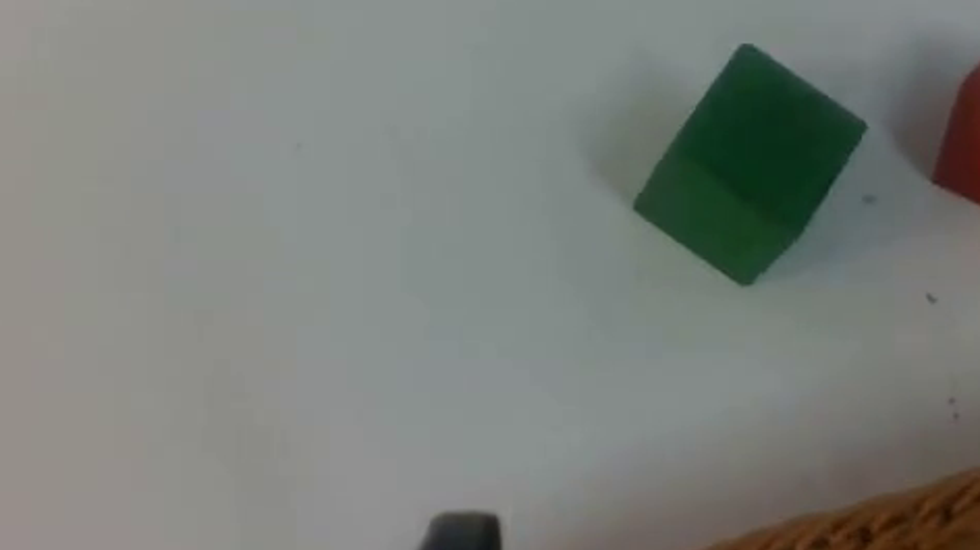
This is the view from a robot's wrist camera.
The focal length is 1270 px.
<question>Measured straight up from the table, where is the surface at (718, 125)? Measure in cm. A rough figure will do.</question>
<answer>5 centimetres</answer>
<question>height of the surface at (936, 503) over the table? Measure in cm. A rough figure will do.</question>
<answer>6 centimetres</answer>
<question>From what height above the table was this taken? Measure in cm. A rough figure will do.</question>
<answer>38 centimetres</answer>
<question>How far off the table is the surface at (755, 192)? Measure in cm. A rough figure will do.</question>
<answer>5 centimetres</answer>
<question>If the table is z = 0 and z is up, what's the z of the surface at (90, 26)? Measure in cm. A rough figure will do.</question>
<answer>0 centimetres</answer>
